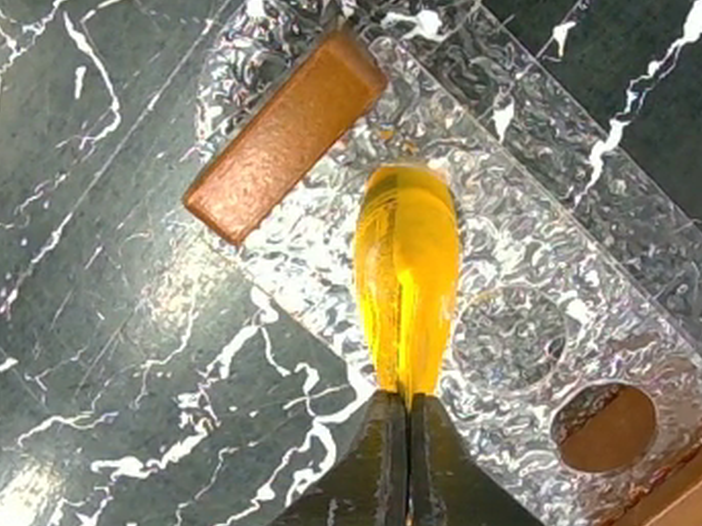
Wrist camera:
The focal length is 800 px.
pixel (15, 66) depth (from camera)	28.0 cm
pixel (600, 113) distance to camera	28.3 cm
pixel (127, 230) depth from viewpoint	29.9 cm
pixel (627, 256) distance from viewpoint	30.0 cm
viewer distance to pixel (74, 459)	33.4 cm
